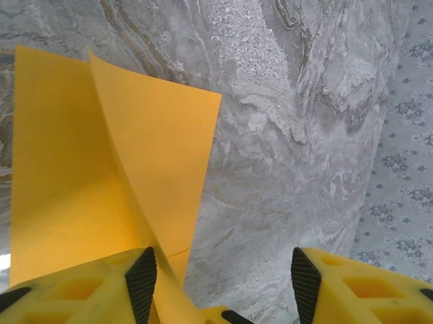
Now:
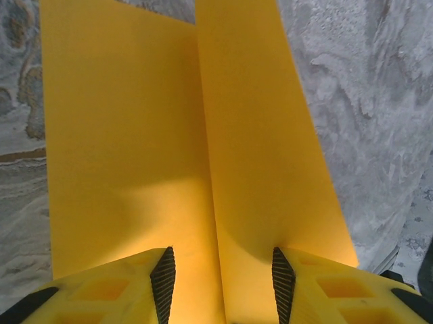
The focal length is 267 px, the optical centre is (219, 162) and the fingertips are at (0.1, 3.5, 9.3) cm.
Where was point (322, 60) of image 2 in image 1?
[250, 100]
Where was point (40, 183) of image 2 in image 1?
[8, 201]
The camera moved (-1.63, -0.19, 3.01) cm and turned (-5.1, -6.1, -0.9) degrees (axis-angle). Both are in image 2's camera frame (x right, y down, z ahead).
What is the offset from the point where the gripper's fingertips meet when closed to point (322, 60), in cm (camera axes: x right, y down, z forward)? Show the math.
Same point in image 1: (250, 100)
Lens distortion: small
Without the rotation = (250, 100) rotated by (5.1, 6.1, 0.9) degrees = (282, 74)
Shift in x = 282 − 322 = -40 px
Pixels from centre = 282 − 219 = 63 px
Depth = (focal length × move right − pixels from centre × move ahead) / shift = (267 × (-1.63) − 63 × 3.01) / (-40) = (-435.21 − 189.63) / (-40) = -624.84 / (-40) = 15.6 cm
Right of the camera = (x − centre x) × depth / focal length = (322 − 219) × 15.6 / 267 = 6.0 cm
Down from the camera = (y − centre y) × depth / focal length = (60 − 162) × 15.6 / 267 = -6.0 cm
Offset = (right, down, depth) − fingertips = (6.0, -6.0, 15.6) − (0.1, 3.5, 9.3) = (5.9, -9.5, 6.3) cm
Would the fingertips close on that exact spot? no
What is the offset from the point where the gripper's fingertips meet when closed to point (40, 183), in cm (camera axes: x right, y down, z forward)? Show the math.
Same point in image 1: (8, 201)
Lens distortion: small, but the shift is too small to rely on once the turn is undone
Depth by eye ≈ 7.4 cm
Right of the camera = (x − centre x) × depth / focal length = (40 − 219) × 7.4 / 267 = -5.0 cm
Down from the camera = (y − centre y) × depth / focal length = (183 − 162) × 7.4 / 267 = 0.6 cm
Offset = (right, down, depth) − fingertips = (-5.0, 0.6, 7.4) − (0.1, 3.5, 9.3) = (-5.1, -2.9, -1.9) cm
Would the fingertips close on that exact spot? no
